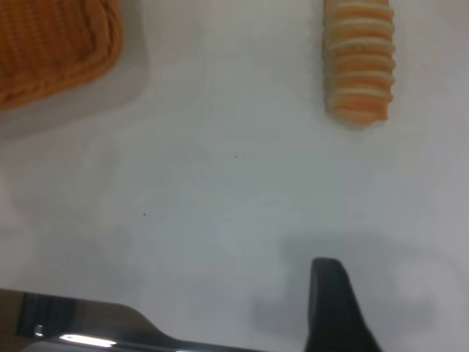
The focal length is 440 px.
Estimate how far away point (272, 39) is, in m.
0.444
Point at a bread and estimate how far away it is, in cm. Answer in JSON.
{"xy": [359, 48], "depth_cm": 39.7}
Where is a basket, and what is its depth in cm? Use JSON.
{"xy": [59, 44], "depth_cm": 44.6}
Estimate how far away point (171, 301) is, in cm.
41.5
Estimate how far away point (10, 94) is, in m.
0.437
